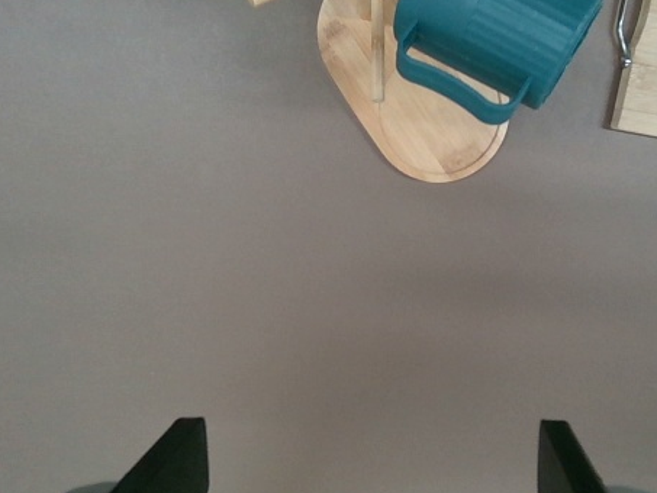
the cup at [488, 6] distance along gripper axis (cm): 15
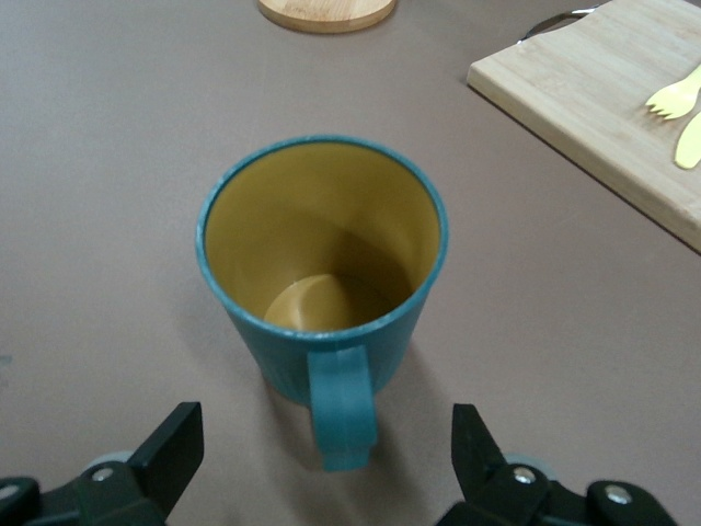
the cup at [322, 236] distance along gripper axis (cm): 5
